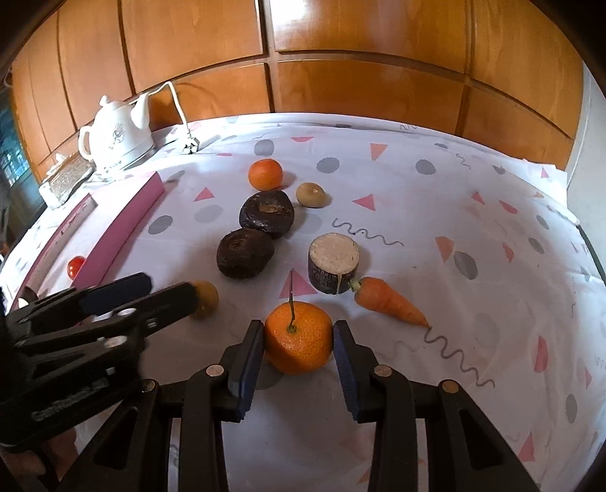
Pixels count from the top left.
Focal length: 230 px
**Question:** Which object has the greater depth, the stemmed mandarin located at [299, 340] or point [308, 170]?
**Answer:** It would be point [308, 170].

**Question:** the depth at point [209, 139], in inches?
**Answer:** 15.9 inches, roughly.

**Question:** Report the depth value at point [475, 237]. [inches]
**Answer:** Estimated at 7.5 inches.

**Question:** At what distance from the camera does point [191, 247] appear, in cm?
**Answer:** Point [191, 247] sits about 19.8 centimetres away.

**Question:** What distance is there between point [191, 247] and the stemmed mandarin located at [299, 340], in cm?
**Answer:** The distance is about 14.1 centimetres.

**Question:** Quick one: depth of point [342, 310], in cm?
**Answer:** 15.3 centimetres.

